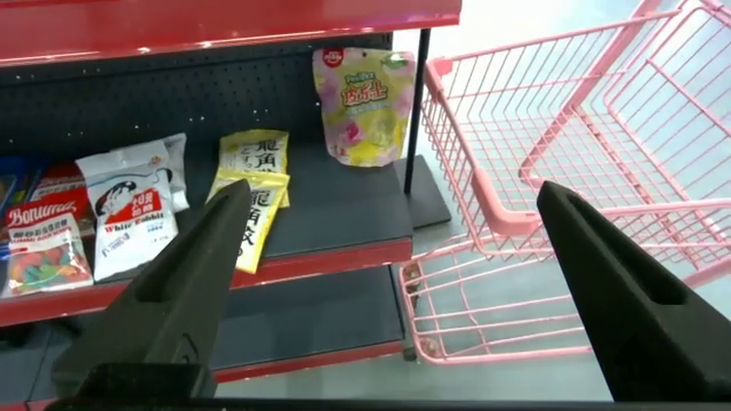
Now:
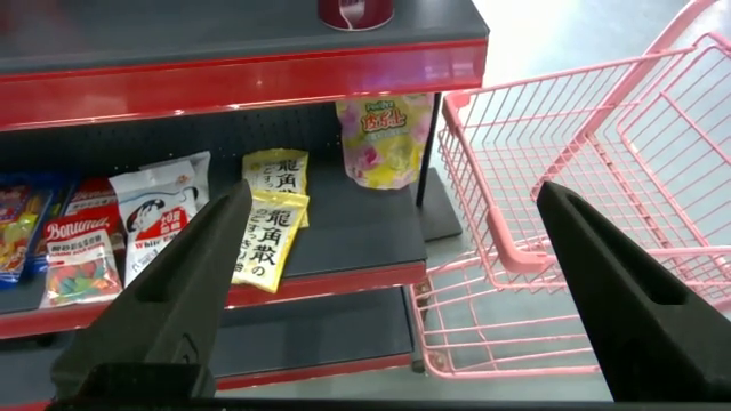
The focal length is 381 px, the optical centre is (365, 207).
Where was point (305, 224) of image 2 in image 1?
[286, 203]
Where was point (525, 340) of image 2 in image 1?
[518, 324]
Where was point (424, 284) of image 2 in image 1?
[413, 270]
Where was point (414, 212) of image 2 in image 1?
[400, 192]
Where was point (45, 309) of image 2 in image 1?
[7, 299]
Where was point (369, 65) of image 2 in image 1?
out of view
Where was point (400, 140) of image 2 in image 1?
[382, 114]
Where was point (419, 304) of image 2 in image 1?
[409, 290]
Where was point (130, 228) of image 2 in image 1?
[99, 212]
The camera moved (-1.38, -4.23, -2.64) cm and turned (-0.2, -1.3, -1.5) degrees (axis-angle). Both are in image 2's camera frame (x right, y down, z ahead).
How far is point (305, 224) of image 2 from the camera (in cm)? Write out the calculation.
Same point in image 1: (286, 203)
Lens distortion: small
With the camera's turn undone = (286, 203) rotated by (0.2, 1.3, 1.5) degrees = (295, 200)
Shift in y = 200 - 224 = -24 px
Pixels from centre = 200 - 207 = -7 px
Depth = (focal length * move down - pixels from centre * move ahead) / shift = (381 * (-4.23) - (-7) * (-2.64)) / (-24) = (-1611.63 - 18.48) / (-24) = -1630.11 / (-24) = 67.9 cm
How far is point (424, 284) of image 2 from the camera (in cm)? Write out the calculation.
Same point in image 1: (413, 270)
Lens distortion: small
With the camera's turn undone = (413, 270) rotated by (0.2, 1.3, 1.5) degrees = (420, 270)
Shift in y = 270 - 284 = -14 px
Pixels from centre = 270 - 207 = 63 px
Depth = (focal length * move down - pixels from centre * move ahead) / shift = (381 * (-4.23) - 63 * (-2.64)) / (-14) = (-1611.63 - (-166.32)) / (-14) = -1445.31 / (-14) = 103.2 cm
